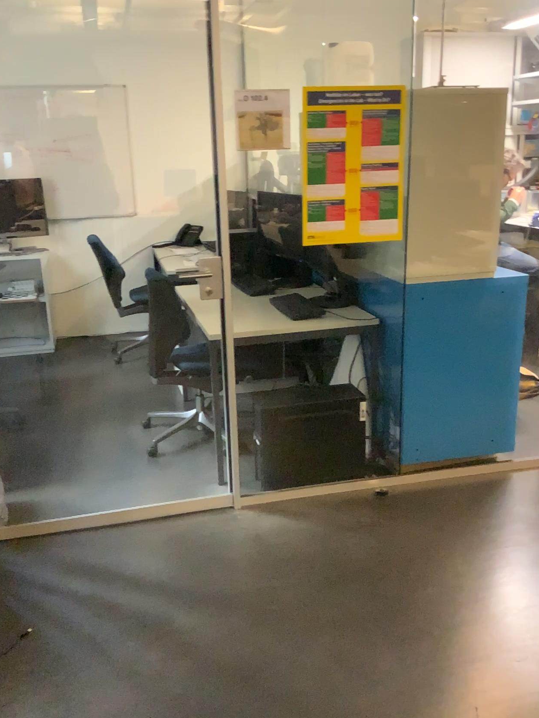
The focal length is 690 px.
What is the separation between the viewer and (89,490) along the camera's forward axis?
3162mm

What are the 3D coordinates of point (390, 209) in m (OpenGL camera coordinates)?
(0.50, 0.61, -2.81)

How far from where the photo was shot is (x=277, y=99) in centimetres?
256

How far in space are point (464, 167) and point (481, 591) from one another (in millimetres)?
1663

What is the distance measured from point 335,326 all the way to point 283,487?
772 millimetres

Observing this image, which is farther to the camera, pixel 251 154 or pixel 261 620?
pixel 251 154

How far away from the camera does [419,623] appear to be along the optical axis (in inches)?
88.3

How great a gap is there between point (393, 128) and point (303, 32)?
0.52 m

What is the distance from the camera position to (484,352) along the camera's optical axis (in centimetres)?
314

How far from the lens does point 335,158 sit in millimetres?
2687

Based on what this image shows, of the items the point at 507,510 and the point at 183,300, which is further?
the point at 183,300

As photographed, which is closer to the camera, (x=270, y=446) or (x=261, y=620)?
(x=261, y=620)

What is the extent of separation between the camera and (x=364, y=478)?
3.14m

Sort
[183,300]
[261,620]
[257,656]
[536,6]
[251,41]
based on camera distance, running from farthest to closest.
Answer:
[183,300] → [536,6] → [251,41] → [261,620] → [257,656]

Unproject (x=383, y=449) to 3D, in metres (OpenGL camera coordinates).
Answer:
(0.53, -0.42, -3.22)

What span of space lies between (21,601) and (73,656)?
373mm

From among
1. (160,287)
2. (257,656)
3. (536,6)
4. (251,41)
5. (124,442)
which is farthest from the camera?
(124,442)

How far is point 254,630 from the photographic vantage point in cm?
223

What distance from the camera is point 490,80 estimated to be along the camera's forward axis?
2771 mm

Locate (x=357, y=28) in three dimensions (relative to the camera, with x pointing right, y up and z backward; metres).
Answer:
(0.33, 1.24, -2.56)

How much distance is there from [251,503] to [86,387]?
1.99 m

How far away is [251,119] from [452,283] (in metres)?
1.12

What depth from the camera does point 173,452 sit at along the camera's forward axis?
353 cm
